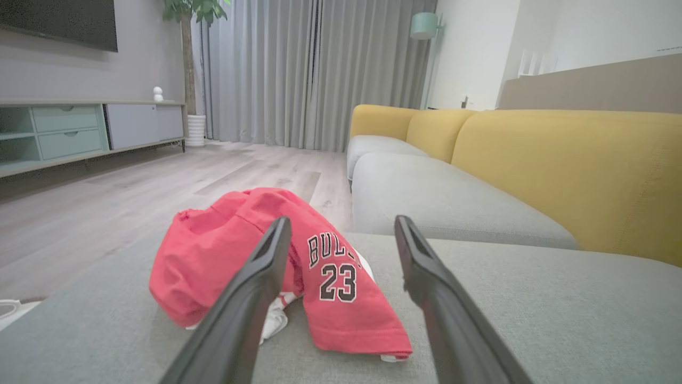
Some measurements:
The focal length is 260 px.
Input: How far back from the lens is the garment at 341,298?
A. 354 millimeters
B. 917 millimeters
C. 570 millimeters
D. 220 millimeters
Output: D.
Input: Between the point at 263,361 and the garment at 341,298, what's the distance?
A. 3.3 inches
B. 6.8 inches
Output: A.
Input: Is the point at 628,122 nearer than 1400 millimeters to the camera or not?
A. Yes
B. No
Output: A.
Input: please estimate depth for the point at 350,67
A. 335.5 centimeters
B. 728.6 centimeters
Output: A.
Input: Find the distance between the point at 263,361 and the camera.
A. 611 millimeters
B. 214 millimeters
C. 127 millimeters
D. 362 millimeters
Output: B.
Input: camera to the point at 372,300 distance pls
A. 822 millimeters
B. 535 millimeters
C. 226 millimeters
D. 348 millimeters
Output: C.
